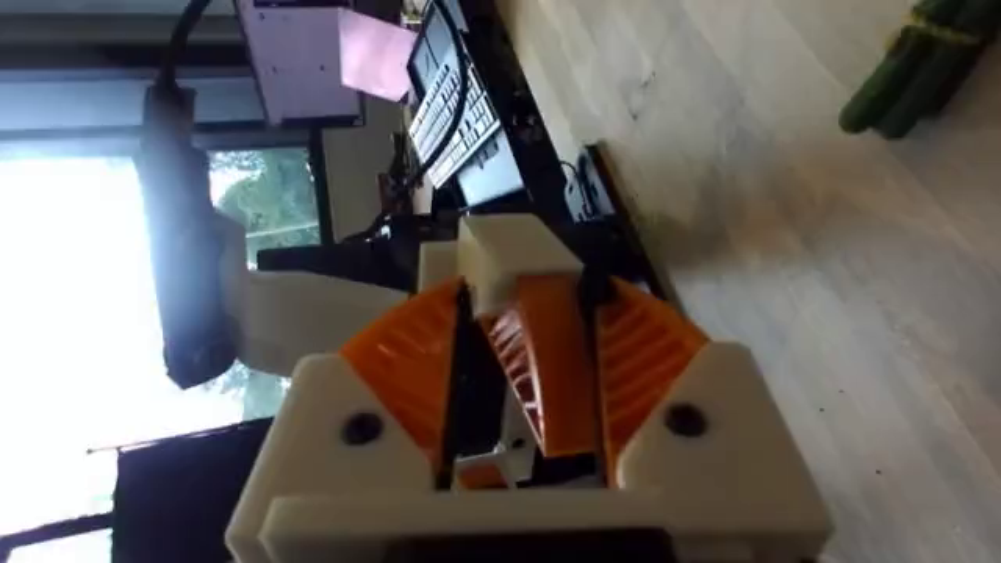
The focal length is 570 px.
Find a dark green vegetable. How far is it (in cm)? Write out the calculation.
Location: (918, 77)
Edge pixels: (890, 44), (957, 90)
Apparent span = sqrt((957 - 890)**2 + (90 - 44)**2) = 81 px
Real span ~ 3.3 cm
Distance from the camera = focal length * real span / apparent span = 570 * 3.3 / 81 = 23.2 cm
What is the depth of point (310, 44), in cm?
192.7
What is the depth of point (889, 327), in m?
0.261
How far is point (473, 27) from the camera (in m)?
0.715
